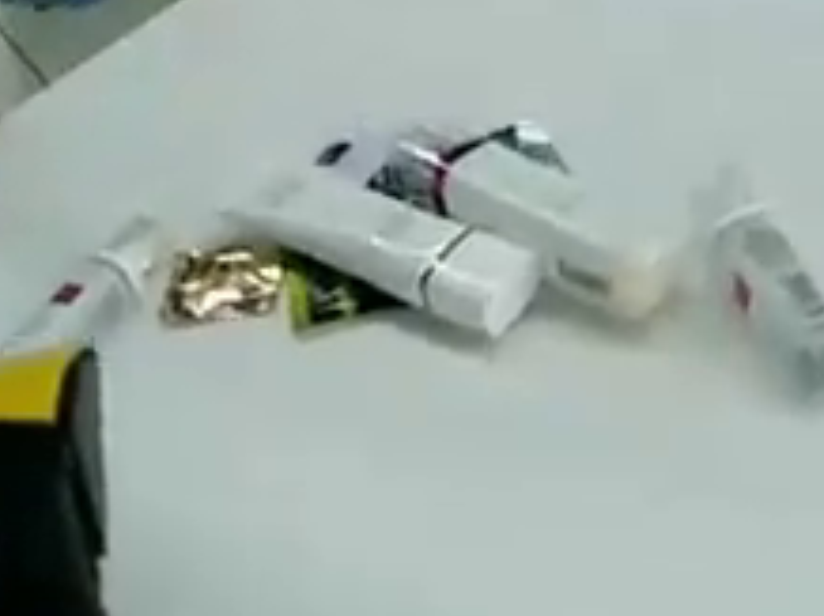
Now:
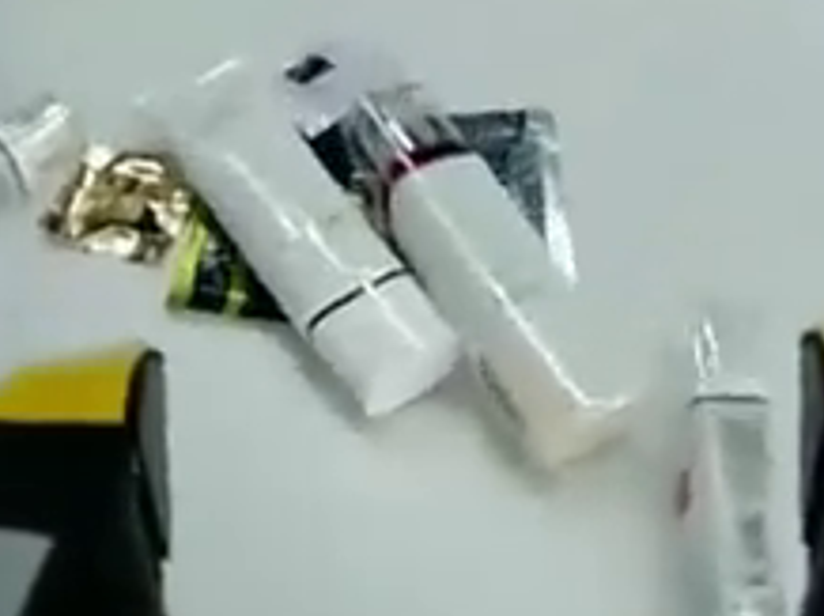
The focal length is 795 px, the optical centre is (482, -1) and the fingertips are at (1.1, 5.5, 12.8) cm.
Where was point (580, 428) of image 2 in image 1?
[654, 276]
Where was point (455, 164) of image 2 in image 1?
[480, 152]
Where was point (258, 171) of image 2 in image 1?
[332, 218]
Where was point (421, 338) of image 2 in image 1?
[508, 267]
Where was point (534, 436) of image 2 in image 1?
[621, 297]
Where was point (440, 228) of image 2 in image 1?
[486, 193]
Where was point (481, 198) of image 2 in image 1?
[509, 165]
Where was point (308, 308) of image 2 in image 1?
[413, 282]
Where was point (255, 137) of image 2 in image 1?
[318, 199]
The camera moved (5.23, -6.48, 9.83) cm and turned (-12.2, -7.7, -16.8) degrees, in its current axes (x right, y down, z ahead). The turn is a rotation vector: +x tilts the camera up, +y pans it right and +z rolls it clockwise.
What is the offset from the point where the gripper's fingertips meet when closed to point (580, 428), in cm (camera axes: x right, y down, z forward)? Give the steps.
Same point in image 1: (654, 276)
Lens distortion: too large to triangulate
Estimated depth ≈ 21.3 cm
Right of the camera ≈ 3.0 cm
Down from the camera ≈ 13.0 cm
From the fingertips = (right, down, depth) − fingertips = (3.0, 13.0, 21.3) − (1.1, 5.5, 12.8) = (1.9, 7.5, 8.5) cm
Would the fingertips close on that exact spot? no
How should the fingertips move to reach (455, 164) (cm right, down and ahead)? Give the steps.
Same point in image 1: (480, 152)
Lens distortion: small
With the camera's turn undone = (480, 152) rotated by (12.2, 7.7, 16.8) degrees = (566, -8)
Disparity in y = -8 − 164 = -172 px
Pixels from centre = -8 − (-1) = -7 px
Depth = (focal length × move down − pixels from centre × move ahead) / disparity = (795 × (-6.48) − (-7) × 9.83) / (-172) = (-5151.6 − (-68.81)) / (-172) = -5082.79 / (-172) = 29.6 cm
Right of the camera = (x − centre x) × depth / focal length = (455 − 482) × 29.6 / 795 = -1.0 cm
Down from the camera = (y − centre y) × depth / focal length = (164 − (-1)) × 29.6 / 795 = 6.1 cm
From the fingertips = (right, down, depth) − fingertips = (-1.0, 6.1, 29.6) − (1.1, 5.5, 12.8) = (-2.1, 0.6, 16.8) cm
Would the fingertips close on that exact spot? no
